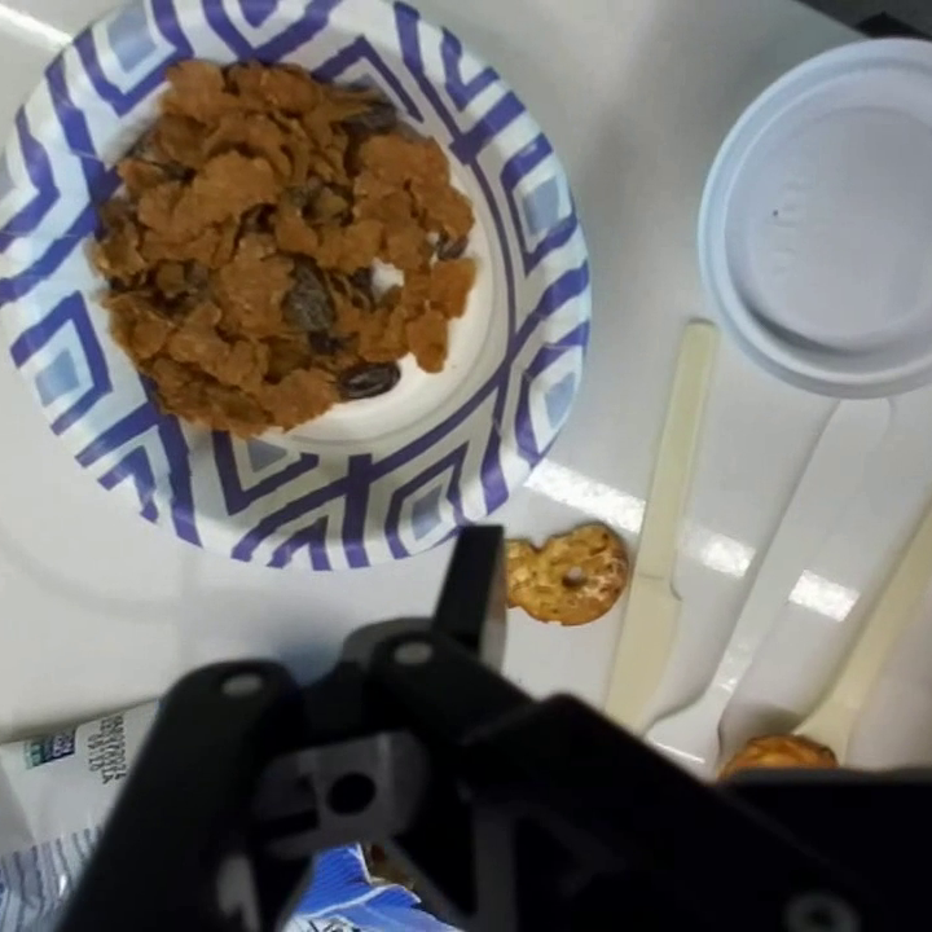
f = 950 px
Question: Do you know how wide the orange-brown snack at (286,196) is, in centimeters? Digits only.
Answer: 9.7

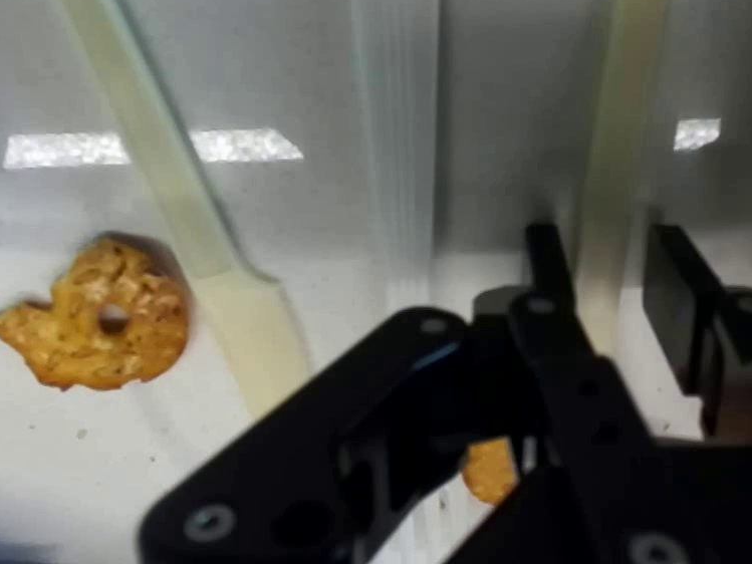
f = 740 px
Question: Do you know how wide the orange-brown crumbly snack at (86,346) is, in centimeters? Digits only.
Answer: 2.8

